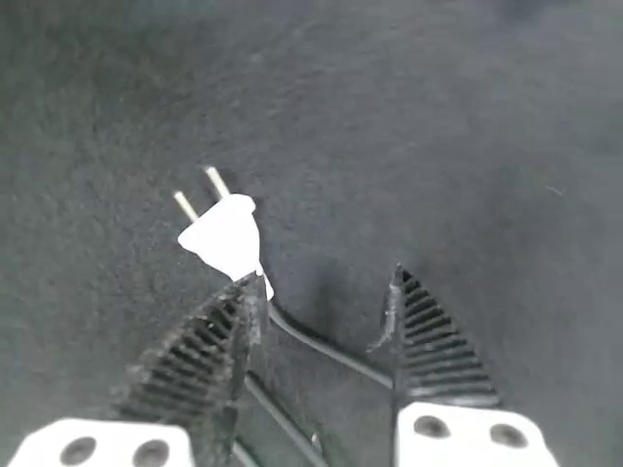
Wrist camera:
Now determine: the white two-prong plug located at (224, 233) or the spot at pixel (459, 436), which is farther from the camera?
The white two-prong plug located at (224, 233) is more distant.
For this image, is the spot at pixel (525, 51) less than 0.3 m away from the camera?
Yes.
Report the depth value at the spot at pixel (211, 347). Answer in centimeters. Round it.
The spot at pixel (211, 347) sits about 10 cm away.
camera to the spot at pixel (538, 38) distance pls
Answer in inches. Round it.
About 5 in from the camera.
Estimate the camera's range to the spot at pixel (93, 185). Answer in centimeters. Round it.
Its depth is about 15 cm.
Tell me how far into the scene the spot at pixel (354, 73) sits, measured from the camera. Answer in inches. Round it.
The depth is 5 in.
